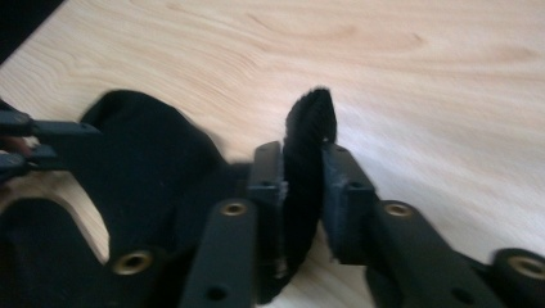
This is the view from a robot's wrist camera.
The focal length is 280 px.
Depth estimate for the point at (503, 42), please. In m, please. 0.141 metres.
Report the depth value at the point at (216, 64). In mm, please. 220 millimetres.
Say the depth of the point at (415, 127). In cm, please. 13.8 centimetres.
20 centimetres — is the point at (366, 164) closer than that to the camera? Yep.
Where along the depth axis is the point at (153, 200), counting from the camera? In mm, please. 168 millimetres.
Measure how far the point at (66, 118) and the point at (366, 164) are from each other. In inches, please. 11.2 inches.
